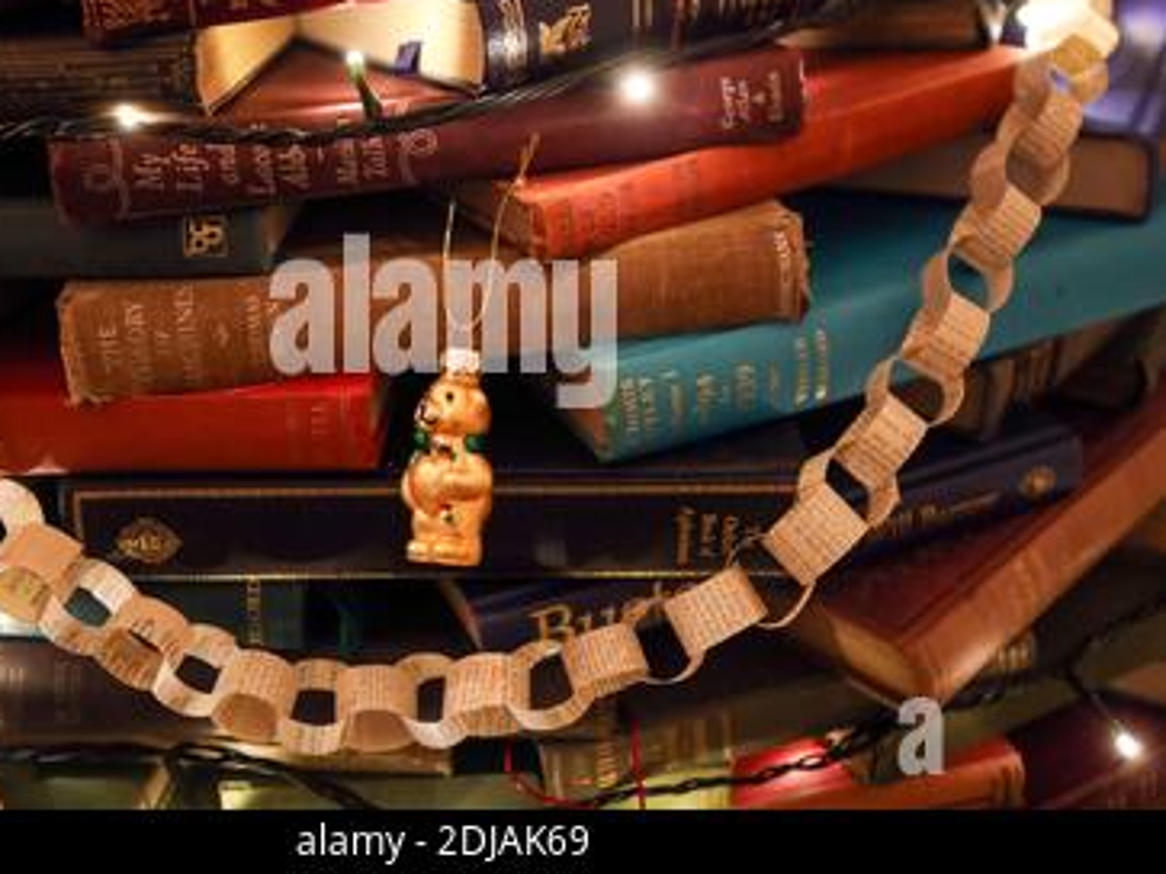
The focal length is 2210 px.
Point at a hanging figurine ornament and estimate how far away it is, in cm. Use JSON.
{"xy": [457, 425], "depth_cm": 63.7}
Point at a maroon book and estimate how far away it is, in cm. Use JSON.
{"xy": [441, 146], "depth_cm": 64.1}
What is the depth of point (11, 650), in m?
0.707
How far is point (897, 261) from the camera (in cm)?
69.6
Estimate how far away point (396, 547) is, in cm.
66.7
